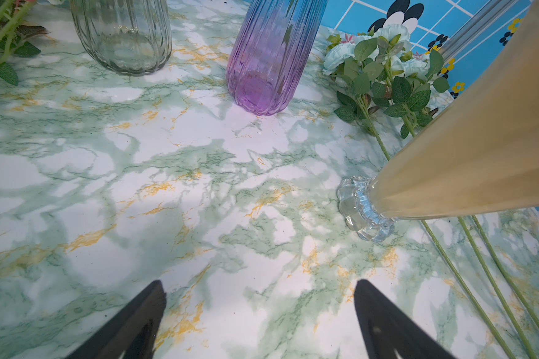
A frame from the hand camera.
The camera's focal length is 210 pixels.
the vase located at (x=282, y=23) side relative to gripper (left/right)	Right
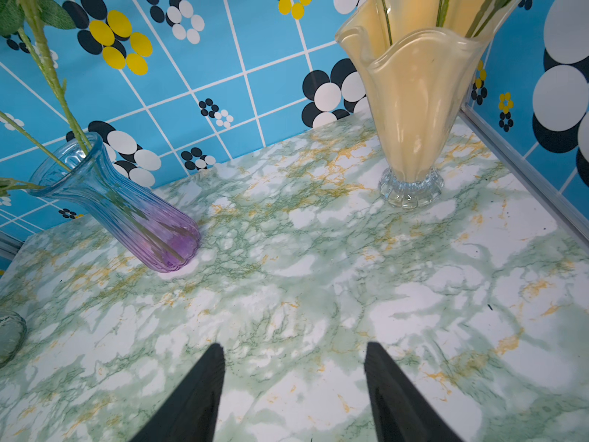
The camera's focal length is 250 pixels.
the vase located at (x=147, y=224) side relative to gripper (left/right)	Left
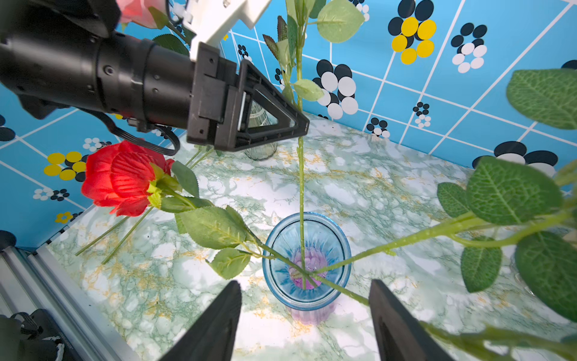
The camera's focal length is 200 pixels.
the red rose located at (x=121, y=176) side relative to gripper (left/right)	Left
